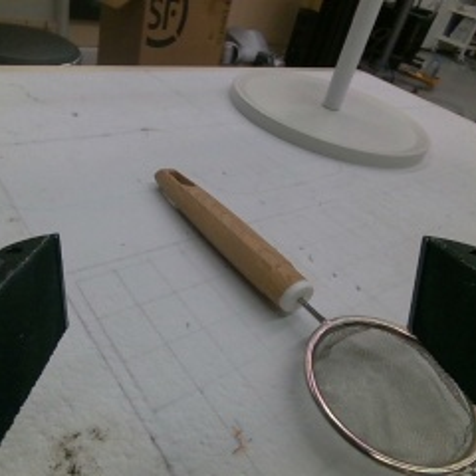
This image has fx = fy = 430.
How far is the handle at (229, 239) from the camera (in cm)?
23.2
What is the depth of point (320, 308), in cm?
22.1
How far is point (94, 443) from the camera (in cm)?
14.5
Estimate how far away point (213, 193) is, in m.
0.29
